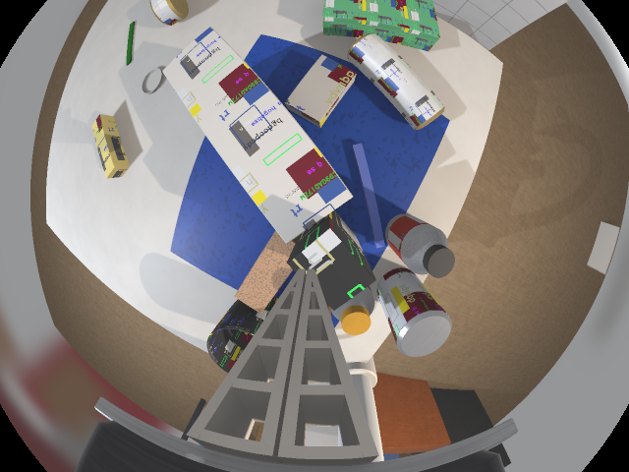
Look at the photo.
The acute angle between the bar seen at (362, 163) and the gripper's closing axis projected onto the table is 76°.
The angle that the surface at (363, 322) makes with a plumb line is 90°.
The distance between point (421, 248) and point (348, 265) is 9 cm.
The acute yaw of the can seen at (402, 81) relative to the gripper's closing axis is 50°.
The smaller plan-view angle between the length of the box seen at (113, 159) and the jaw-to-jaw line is 62°.
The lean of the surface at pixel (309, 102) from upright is 90°.
